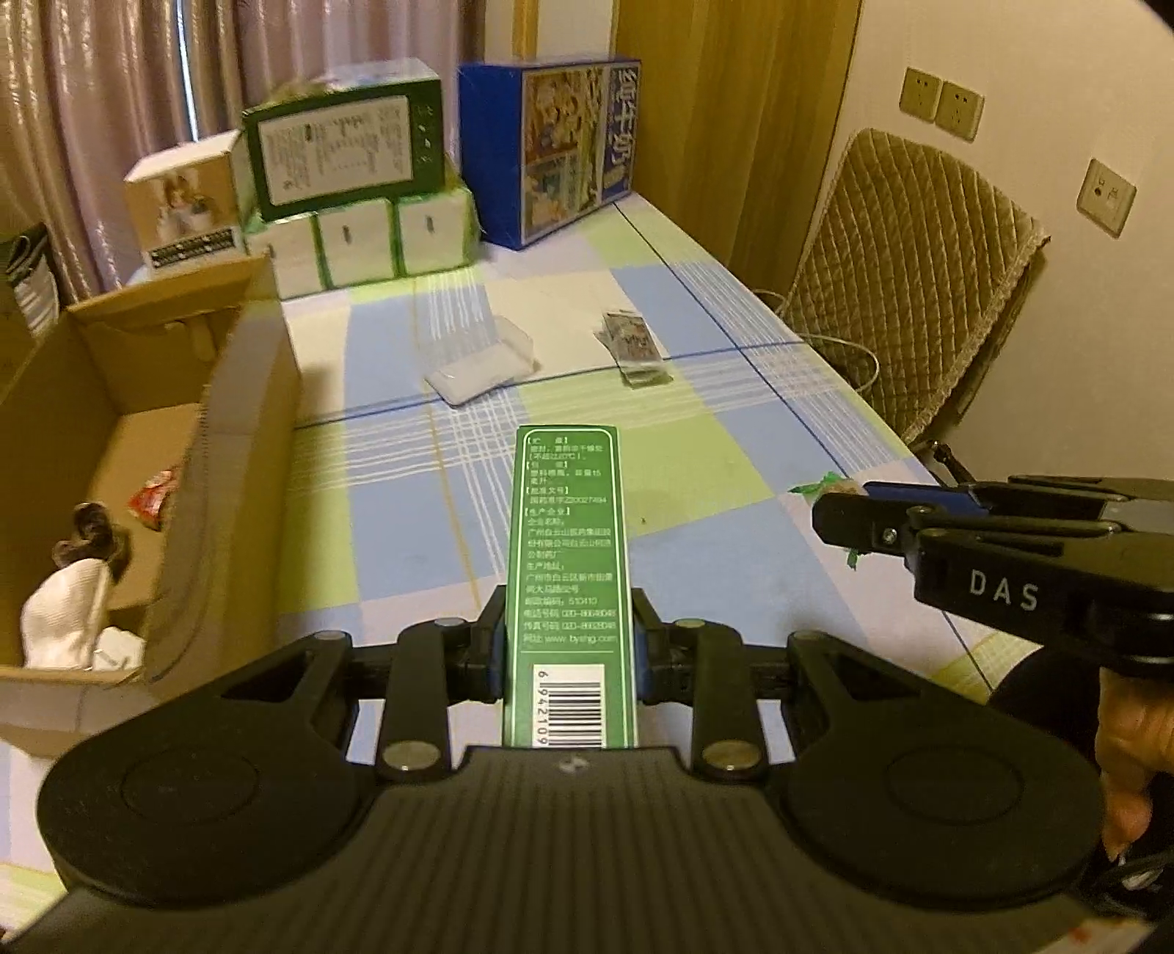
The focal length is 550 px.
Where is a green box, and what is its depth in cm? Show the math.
Position in the image: (569, 580)
Endpoints: (507, 586), (629, 586)
Span in the image = 629 - 507 = 122 px
True span ~ 2.9 cm
Distance from the camera = focal length * true span / span in the image = 550 * 2.9 / 122 = 13.1 cm
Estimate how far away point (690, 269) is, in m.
0.63
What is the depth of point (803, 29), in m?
0.68
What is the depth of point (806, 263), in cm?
97.4
